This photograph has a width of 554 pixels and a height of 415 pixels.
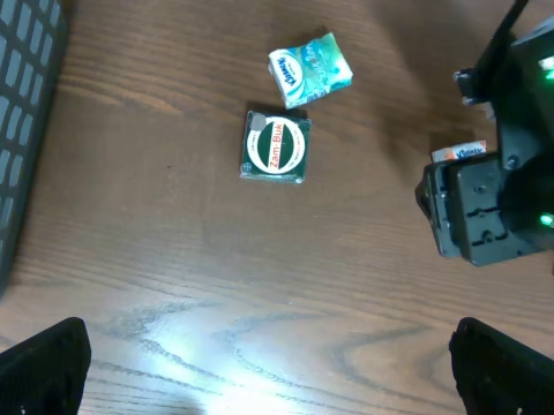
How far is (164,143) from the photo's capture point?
372 mm

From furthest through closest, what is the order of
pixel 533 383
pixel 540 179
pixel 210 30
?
pixel 210 30 → pixel 540 179 → pixel 533 383

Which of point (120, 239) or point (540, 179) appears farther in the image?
point (120, 239)

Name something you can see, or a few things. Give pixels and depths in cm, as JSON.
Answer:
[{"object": "teal-and-white sachet", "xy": [312, 69], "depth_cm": 35.9}]

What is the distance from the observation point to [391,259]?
39.2 cm

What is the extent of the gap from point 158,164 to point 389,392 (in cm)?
32.8

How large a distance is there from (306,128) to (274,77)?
0.206 ft

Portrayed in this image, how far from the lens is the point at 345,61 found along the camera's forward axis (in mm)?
362

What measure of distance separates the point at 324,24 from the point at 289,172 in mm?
172

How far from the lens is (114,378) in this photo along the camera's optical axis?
0.352 meters

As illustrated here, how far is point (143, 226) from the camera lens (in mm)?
364

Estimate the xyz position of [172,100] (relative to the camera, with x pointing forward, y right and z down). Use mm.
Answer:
(376, -106, -108)

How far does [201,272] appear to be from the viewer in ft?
1.208

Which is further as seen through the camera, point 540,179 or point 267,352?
point 267,352

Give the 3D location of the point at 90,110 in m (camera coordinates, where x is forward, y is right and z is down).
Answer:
(0.365, -0.185, -0.097)

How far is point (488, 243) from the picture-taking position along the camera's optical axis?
0.772 feet

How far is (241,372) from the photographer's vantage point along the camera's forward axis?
0.366 metres

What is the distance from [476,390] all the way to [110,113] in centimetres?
37.7
